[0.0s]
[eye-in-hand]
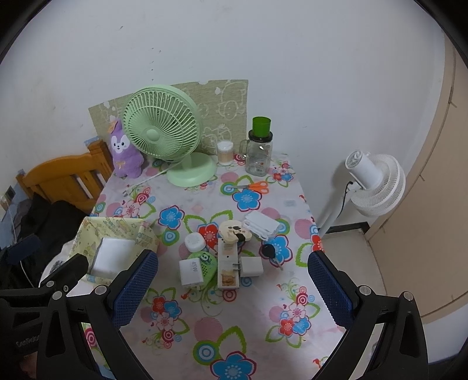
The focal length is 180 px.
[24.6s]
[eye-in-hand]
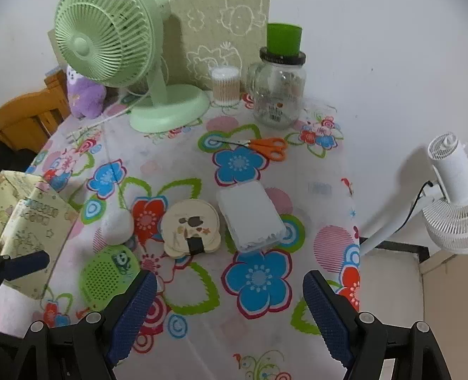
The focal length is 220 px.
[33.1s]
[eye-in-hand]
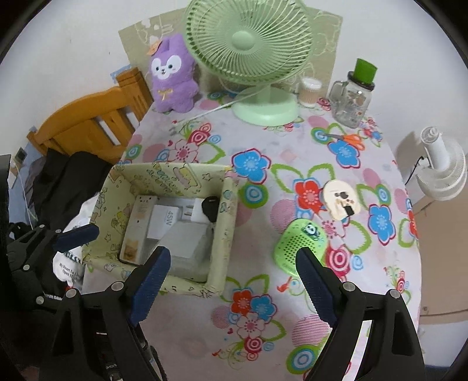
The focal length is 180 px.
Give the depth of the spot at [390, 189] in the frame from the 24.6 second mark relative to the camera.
Roughly 60.4 cm.
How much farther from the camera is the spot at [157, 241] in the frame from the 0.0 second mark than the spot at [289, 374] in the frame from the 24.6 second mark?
25.1 cm.
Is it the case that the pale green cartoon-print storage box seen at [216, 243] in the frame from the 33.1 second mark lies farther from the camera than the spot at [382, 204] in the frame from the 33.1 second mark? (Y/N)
N.
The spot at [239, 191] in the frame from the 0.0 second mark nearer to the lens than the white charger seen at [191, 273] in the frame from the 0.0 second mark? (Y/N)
N.
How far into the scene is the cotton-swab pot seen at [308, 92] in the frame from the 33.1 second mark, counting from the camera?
Roughly 37.3 cm.
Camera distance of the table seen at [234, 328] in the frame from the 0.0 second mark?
Roughly 28.9 cm.
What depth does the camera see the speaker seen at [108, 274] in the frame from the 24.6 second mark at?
Roughly 21.9 cm.
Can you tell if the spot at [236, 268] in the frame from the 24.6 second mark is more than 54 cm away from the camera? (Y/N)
N.
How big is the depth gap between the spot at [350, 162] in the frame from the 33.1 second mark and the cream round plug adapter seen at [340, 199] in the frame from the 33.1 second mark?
Roughly 4.3 cm.
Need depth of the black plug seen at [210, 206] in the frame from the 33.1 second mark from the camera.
Roughly 26.0 cm.
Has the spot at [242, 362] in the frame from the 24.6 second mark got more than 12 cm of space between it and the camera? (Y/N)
Y.
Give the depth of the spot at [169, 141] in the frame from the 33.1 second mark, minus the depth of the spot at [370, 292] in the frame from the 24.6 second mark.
-45.0 cm.
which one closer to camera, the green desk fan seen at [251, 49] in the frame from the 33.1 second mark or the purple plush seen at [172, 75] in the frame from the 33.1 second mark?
The green desk fan.
